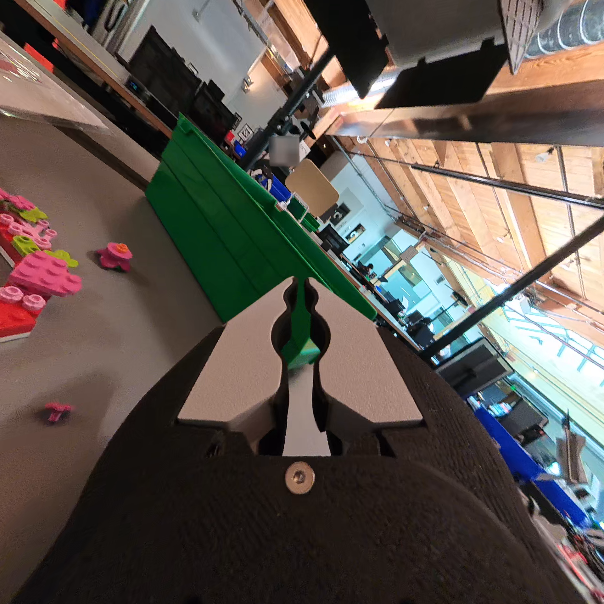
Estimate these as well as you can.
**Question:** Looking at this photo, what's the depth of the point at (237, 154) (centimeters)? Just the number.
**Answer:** 351.0

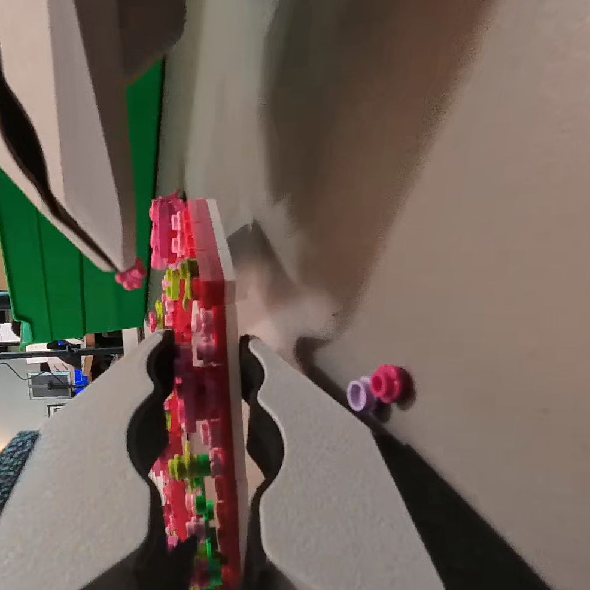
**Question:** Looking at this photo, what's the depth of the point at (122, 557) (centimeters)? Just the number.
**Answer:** 6.0

